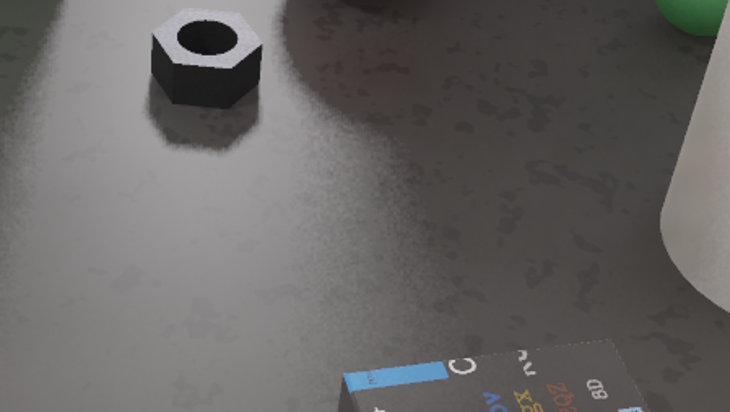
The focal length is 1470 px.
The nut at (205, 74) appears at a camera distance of 47 centimeters.
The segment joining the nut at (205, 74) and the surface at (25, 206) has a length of 8 centimeters.
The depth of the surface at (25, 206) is 44 centimeters.
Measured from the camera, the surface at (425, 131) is 49 centimeters away.
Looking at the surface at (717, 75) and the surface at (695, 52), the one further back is the surface at (695, 52).
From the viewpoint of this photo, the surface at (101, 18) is 51 centimeters away.
